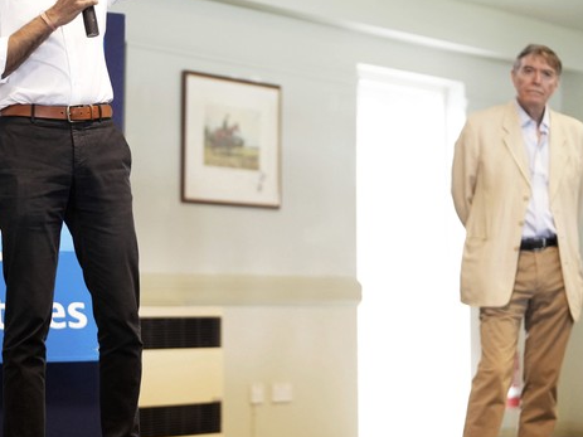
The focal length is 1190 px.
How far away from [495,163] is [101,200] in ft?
6.32

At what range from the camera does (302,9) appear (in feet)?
19.7

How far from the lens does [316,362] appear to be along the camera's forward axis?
20.1 feet

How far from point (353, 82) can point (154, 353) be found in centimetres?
208

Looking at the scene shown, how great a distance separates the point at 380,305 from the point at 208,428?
5.70 feet

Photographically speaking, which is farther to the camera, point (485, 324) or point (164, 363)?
point (164, 363)

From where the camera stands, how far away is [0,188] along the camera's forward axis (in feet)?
8.46

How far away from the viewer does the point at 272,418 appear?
5900mm

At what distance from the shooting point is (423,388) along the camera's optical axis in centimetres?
704

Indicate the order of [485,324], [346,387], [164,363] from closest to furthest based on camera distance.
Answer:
[485,324] → [164,363] → [346,387]

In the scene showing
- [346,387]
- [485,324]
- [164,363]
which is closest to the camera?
[485,324]

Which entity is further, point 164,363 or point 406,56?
point 406,56

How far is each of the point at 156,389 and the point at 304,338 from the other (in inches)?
44.1

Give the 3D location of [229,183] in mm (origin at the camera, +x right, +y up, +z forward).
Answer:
(-300, 172, 5800)

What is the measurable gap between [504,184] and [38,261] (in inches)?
80.2

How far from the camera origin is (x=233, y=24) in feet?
19.3

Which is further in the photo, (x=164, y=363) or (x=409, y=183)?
(x=409, y=183)

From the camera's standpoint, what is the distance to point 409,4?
6604 mm

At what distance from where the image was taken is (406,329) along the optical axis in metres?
6.97

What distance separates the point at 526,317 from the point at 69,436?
1.62m

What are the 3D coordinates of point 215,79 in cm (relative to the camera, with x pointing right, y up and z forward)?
(-37, 67, 575)

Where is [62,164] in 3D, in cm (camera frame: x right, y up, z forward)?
(-50, 12, 260)

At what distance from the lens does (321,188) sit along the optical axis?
20.6 ft
